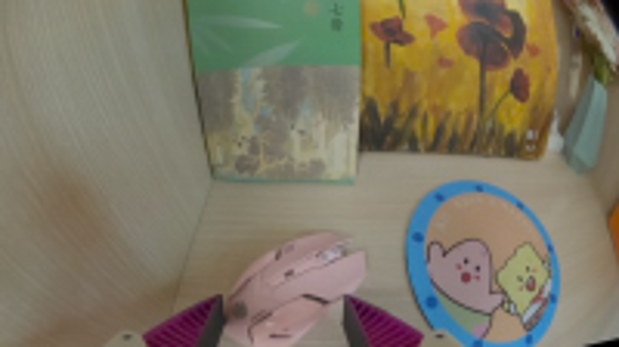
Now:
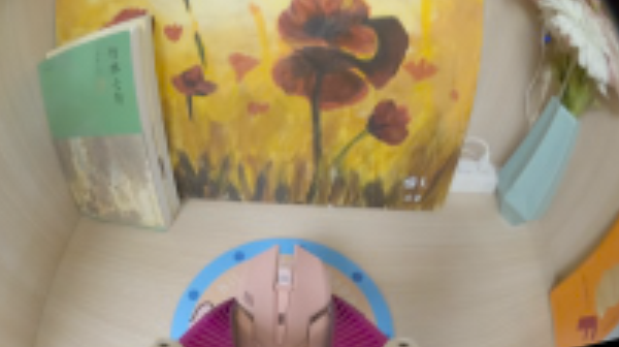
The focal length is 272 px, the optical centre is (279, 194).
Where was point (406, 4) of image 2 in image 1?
[521, 5]
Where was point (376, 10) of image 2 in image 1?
[509, 5]
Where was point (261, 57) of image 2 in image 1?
[449, 22]
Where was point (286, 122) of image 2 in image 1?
[464, 77]
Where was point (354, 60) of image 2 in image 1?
[502, 37]
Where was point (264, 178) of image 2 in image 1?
[443, 126]
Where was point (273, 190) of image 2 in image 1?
[448, 139]
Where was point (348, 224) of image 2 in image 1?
[498, 170]
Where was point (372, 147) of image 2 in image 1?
[512, 104]
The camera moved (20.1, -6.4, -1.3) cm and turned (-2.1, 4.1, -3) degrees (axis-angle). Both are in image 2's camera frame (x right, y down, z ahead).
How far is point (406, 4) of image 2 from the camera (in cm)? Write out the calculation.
Match in image 1: (521, 5)
Lens distortion: too large to triangulate
Estimated depth ≈ 17.4 cm
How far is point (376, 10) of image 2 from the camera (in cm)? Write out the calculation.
Match in image 1: (509, 5)
Lens distortion: too large to triangulate
Estimated depth ≈ 18.5 cm
